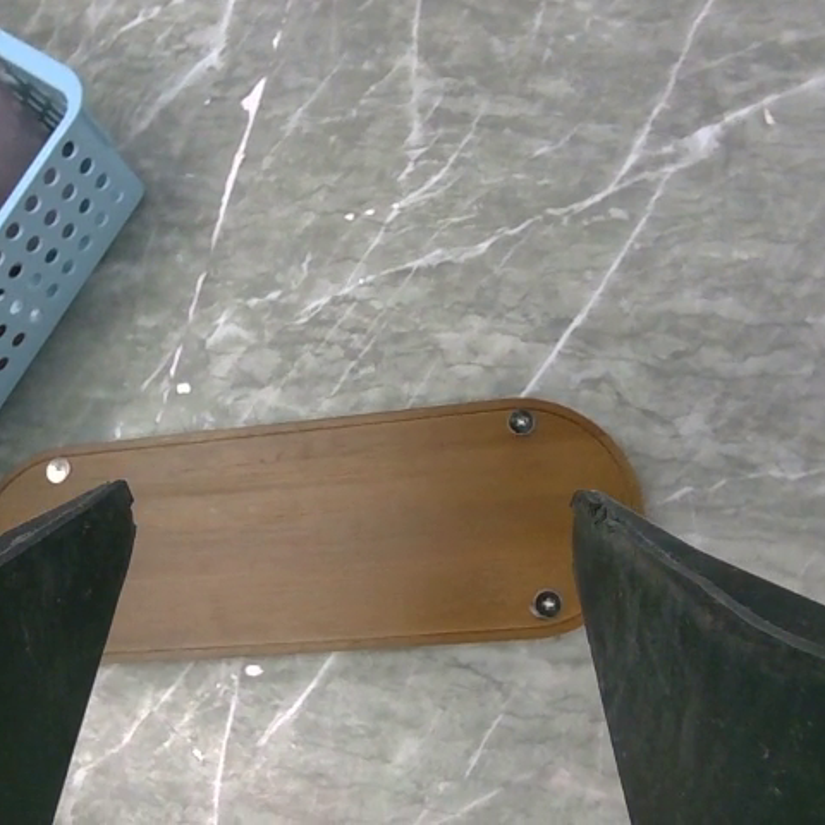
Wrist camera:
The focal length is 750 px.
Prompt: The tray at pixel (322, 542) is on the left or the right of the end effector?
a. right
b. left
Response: b

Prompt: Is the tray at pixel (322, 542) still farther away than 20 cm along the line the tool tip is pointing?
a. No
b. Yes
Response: a

